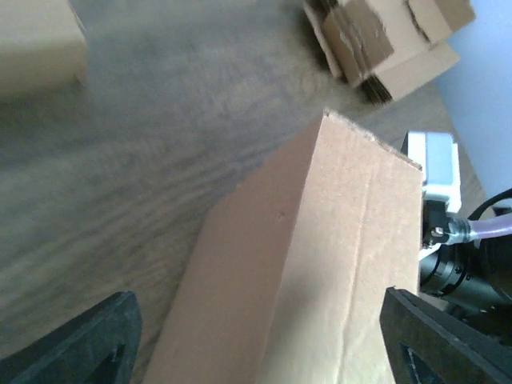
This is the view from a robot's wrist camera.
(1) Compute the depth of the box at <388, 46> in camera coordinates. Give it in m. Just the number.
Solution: 0.369
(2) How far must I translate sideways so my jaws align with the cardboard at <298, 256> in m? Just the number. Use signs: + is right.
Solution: +0.013
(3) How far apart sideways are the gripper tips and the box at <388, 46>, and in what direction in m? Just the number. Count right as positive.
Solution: +0.152
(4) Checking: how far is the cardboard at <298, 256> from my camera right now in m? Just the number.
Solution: 0.107
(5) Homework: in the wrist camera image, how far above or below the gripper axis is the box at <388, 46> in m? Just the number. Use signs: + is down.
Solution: -0.077
